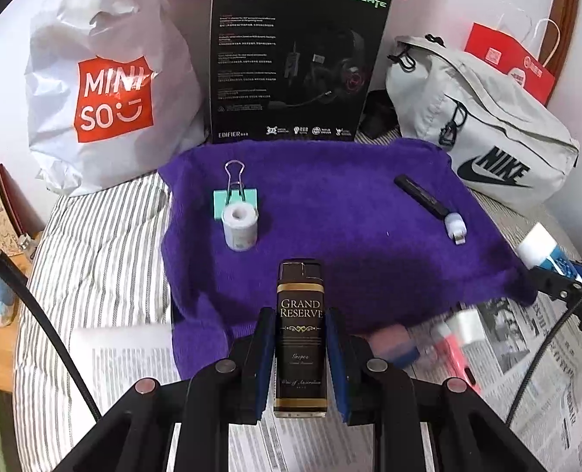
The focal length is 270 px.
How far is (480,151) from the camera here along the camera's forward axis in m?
0.289

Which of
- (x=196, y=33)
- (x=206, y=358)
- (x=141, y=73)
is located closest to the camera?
(x=206, y=358)

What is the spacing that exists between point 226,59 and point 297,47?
83 millimetres

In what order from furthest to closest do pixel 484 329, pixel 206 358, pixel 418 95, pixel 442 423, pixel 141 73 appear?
pixel 418 95
pixel 484 329
pixel 141 73
pixel 206 358
pixel 442 423

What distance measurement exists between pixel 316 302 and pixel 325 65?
291mm

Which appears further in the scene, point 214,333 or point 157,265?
point 157,265

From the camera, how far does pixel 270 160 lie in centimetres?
28.7

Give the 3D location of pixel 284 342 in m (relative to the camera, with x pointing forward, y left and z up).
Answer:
(0.110, 0.003, -0.047)

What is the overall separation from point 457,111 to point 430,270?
0.728 ft

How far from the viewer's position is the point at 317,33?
0.242 m

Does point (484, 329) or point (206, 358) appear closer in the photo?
point (206, 358)

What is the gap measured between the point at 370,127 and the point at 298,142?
18.0 cm

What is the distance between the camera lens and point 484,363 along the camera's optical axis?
0.175 meters

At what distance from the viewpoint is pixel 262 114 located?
31.8cm

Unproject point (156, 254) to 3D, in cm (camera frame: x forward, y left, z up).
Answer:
(22.0, 12.3, -1.6)

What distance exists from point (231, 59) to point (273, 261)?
233mm

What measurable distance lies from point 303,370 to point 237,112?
0.304 meters

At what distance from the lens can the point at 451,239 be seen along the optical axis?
10.33 inches

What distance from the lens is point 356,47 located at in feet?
0.860

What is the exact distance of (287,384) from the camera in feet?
0.327

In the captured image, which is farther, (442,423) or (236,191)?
(236,191)

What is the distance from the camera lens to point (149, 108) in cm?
20.7

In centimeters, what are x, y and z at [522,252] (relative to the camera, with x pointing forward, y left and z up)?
(15.6, -18.9, -1.1)
